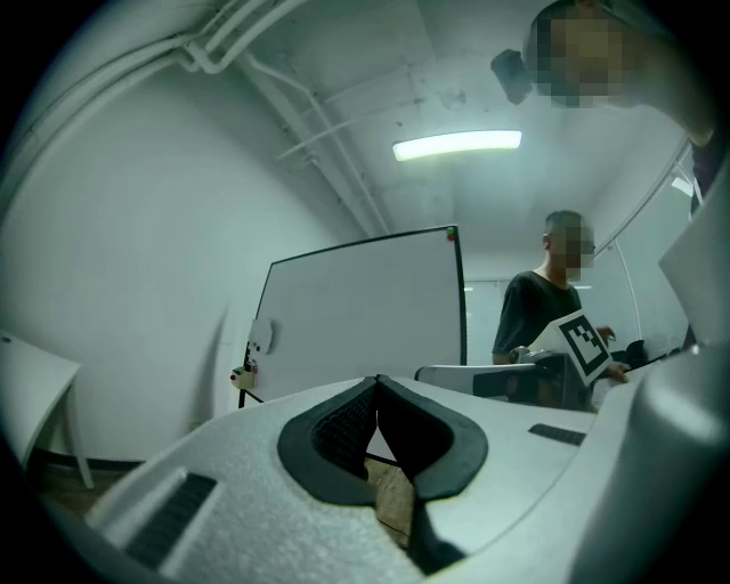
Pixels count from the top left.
distance point (268, 374) and point (402, 283)
Report lengths in meters. Just the number. Answer: 0.85
which one closer to camera, point (251, 300) or point (419, 225)? Answer: point (251, 300)
How far does the camera sit from point (402, 283)? Report lengths in meters. Just the number. Answer: 0.67
Please identify which of point (483, 284) and point (250, 270) is nearest the camera. Answer: point (250, 270)
How far do you reckon point (232, 237) is from point (250, 270)? Report lengths in meters. Just the number. Answer: 0.34
Depth-wise, which is further back, point (232, 237) or point (268, 374)? Answer: point (232, 237)
Using depth, how far is point (483, 284) from point (419, 225)? Report lengths in meters. Just the number. Answer: 1.69
